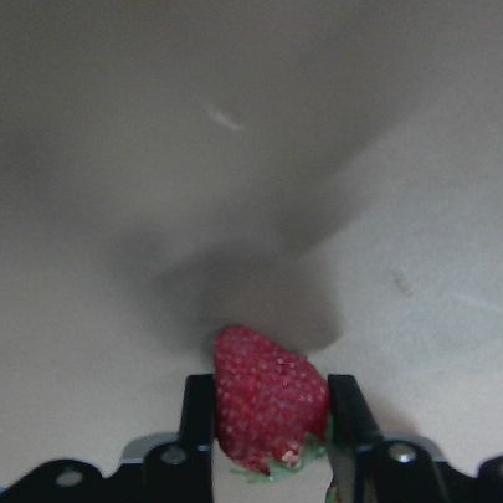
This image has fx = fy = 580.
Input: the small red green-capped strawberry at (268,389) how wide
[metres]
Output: 0.028 m
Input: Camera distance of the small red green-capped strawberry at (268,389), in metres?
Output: 0.140 m
